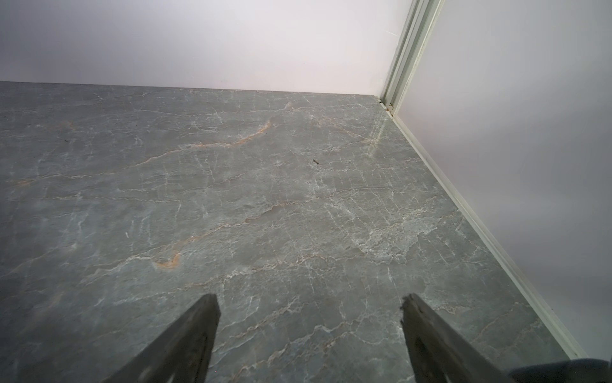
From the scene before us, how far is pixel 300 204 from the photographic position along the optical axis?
238 mm

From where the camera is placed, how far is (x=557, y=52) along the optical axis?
0.232 meters

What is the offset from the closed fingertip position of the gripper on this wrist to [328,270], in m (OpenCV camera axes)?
(0.018, 0.020, 0.098)

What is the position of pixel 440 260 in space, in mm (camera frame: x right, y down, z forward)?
(132, 69, 213)

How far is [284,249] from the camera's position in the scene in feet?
0.661

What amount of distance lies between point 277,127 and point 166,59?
0.212m

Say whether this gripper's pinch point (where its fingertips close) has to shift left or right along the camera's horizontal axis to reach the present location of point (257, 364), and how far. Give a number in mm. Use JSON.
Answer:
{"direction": "left", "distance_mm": 35}

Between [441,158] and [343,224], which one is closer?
[343,224]

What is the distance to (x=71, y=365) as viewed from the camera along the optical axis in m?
0.134

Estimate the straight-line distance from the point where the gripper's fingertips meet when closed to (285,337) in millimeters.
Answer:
83

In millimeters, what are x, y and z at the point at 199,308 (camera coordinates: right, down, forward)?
(-43, 45, 84)

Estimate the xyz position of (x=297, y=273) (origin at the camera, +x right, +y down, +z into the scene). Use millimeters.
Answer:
(-9, 72, 188)

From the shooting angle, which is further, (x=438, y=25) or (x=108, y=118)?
(x=438, y=25)

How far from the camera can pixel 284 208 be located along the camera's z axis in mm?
231

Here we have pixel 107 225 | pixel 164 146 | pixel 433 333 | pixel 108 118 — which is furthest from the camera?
pixel 108 118

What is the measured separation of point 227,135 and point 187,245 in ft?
0.525

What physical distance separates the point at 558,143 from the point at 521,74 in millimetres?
90

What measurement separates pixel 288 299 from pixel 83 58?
1.474ft

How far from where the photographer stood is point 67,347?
0.457 ft

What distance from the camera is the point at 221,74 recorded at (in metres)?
0.373

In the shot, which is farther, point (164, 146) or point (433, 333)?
point (164, 146)

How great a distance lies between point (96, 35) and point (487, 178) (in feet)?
1.961

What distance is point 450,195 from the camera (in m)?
0.275

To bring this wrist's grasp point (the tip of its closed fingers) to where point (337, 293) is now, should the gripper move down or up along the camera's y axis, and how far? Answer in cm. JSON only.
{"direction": "down", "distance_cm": 3.4}

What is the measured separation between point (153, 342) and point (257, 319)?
0.107 m

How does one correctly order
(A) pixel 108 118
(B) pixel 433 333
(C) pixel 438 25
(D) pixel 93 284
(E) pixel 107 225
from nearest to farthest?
(B) pixel 433 333, (D) pixel 93 284, (E) pixel 107 225, (A) pixel 108 118, (C) pixel 438 25

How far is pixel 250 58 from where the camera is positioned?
367 millimetres
